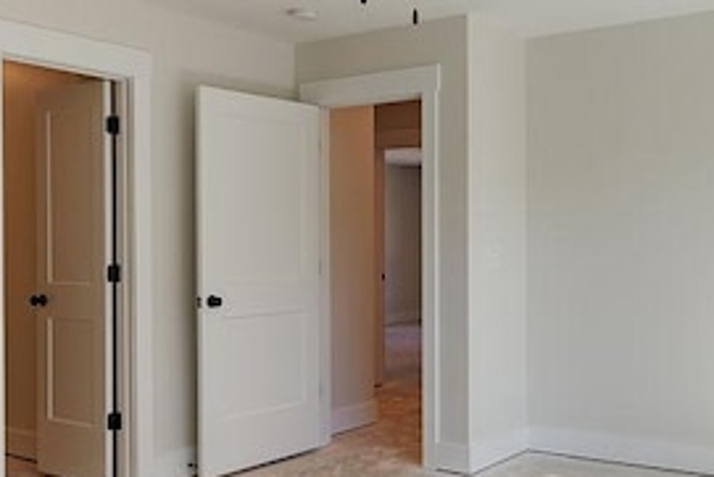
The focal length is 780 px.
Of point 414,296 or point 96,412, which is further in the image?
point 414,296

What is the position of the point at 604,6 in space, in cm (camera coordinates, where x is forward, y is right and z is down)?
(394, 131, -122)

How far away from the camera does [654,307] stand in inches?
162

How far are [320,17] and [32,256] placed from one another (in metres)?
2.09

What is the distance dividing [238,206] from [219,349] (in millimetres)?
776

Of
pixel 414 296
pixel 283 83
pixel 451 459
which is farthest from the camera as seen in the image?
pixel 414 296

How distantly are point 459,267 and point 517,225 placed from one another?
623 mm

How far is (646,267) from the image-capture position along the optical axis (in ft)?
13.6

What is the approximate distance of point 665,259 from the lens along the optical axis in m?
4.08

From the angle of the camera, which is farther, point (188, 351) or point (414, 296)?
point (414, 296)

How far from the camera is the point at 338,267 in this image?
5.27 metres

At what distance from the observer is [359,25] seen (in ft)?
14.7

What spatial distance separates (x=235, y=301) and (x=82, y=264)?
0.78 metres

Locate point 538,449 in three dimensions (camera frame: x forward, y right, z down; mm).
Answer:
(4554, 1103, 1272)

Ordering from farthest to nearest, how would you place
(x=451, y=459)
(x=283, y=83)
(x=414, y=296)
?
(x=414, y=296) > (x=283, y=83) > (x=451, y=459)

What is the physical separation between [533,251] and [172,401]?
2.18m

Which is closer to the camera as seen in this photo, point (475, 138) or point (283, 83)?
point (475, 138)

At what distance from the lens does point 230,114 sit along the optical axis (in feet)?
14.5

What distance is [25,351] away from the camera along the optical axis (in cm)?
486

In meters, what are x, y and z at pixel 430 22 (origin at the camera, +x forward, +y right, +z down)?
(4.36, 0.43, -1.20)

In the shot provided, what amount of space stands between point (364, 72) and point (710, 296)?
2.35 meters

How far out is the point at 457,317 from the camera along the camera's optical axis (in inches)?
165

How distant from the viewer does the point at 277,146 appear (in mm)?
4668
